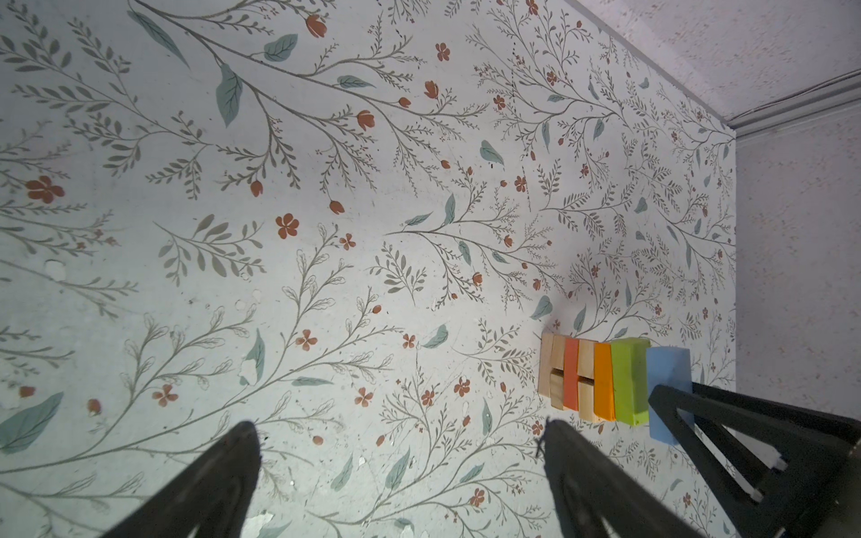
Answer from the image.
<question>Estimate how much forward motion is left before the fingertips come level with the green block at (626,348). Report lengths in centimetres. A rough figure will do.</question>
<answer>Roughly 13 cm.</answer>
<question>how far till the fingertips are even with the light blue block at (668,361)
Report lengths in centimetres. A rough figure will do.</question>
<answer>That'd be 10 cm.</answer>
